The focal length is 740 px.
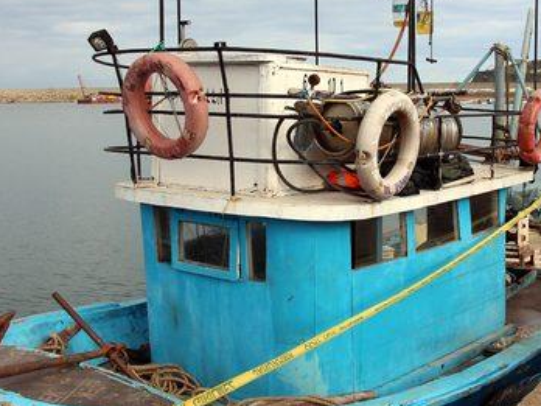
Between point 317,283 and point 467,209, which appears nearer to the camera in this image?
point 317,283

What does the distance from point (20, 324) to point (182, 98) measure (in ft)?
9.69

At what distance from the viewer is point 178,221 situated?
6.28 meters

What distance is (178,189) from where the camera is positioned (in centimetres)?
626

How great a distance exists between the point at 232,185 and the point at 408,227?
5.10ft

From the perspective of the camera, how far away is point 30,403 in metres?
5.17

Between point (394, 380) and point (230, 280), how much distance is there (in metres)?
1.58

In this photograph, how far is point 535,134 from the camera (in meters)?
7.12

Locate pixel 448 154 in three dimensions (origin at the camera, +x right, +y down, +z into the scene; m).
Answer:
(1.60, -0.43, 6.55)

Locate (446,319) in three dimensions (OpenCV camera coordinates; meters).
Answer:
(1.57, 1.04, 6.53)

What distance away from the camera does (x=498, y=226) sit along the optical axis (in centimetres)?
723

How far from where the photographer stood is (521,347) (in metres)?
6.46

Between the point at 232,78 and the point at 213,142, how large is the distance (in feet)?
1.77

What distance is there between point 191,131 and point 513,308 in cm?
495

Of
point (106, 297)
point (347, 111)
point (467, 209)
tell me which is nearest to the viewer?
point (347, 111)

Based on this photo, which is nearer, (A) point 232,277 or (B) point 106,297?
(A) point 232,277

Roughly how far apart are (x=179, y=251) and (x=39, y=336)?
65.1 inches

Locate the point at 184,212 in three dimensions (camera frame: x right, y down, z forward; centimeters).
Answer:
(-70, 7, 619)

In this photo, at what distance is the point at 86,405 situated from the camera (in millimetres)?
5252

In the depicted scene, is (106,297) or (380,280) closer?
(380,280)

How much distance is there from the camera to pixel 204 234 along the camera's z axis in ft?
20.1

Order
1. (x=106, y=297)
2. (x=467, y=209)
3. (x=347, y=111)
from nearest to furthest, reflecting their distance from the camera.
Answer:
1. (x=347, y=111)
2. (x=467, y=209)
3. (x=106, y=297)

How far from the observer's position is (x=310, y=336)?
5.61 metres
